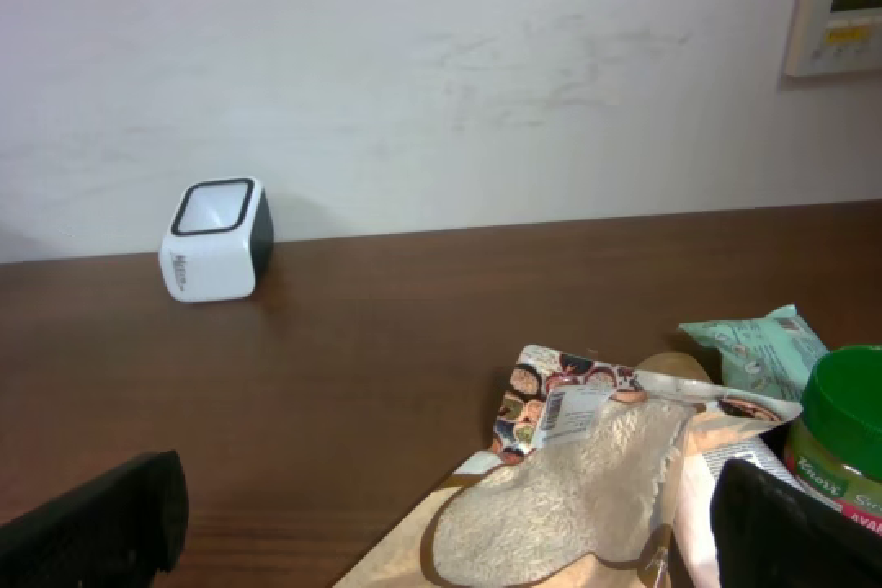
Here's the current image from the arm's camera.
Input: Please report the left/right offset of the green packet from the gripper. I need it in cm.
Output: right 20.8 cm
